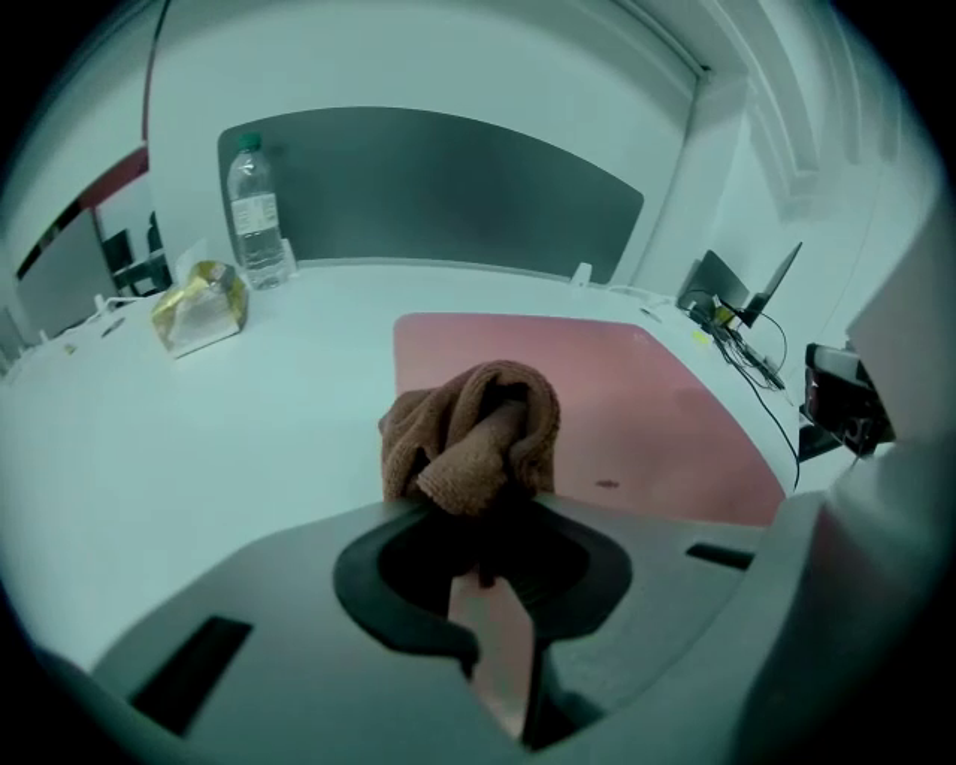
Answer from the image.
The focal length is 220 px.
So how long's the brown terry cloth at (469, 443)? Around 7.6 cm
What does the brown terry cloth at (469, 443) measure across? Around 5.3 cm
